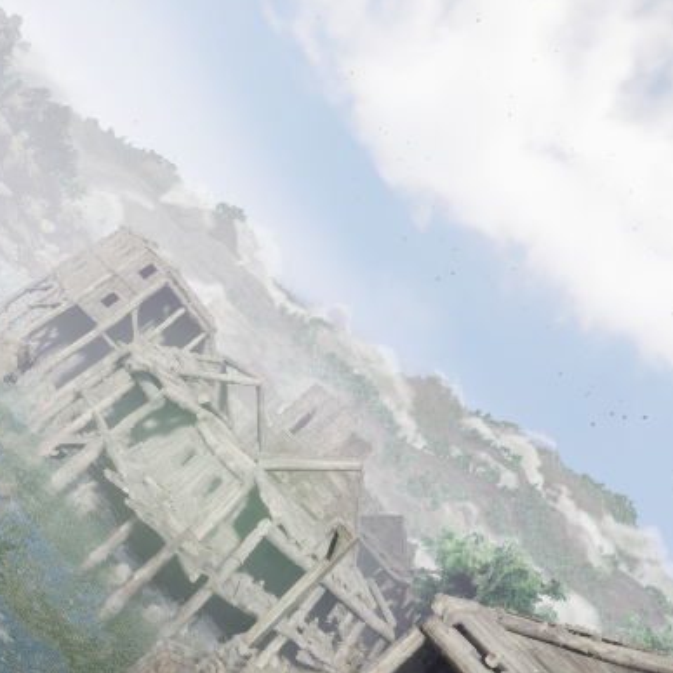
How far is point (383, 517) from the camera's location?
50911 millimetres

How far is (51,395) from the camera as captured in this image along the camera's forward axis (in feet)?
98.2

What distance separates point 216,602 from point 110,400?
9.13 meters

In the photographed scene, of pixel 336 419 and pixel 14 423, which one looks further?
pixel 336 419

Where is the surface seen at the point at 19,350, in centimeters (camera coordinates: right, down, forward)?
(-1484, 67, 2706)

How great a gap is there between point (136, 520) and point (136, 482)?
1.64m

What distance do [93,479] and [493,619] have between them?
16.5 m

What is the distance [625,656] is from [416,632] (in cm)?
469

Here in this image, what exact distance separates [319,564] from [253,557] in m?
8.41

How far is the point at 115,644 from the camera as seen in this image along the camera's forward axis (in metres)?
14.8

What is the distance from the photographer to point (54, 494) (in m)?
20.0

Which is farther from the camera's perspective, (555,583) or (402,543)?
(402,543)

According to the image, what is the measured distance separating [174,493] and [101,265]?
20.2m

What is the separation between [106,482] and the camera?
2290cm

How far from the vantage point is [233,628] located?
21.2 metres

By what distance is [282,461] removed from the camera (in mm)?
21149

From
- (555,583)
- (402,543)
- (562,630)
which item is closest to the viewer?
(562,630)

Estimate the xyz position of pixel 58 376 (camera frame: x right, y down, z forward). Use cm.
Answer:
(-1741, 254, 3598)

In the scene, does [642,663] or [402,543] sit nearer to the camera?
[642,663]

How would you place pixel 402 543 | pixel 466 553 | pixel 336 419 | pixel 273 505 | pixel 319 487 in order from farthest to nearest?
pixel 402 543
pixel 336 419
pixel 466 553
pixel 319 487
pixel 273 505

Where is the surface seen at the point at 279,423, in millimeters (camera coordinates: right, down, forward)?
(-4440, 6902, 44238)

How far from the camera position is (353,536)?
1397cm

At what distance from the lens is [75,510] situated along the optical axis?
2019cm
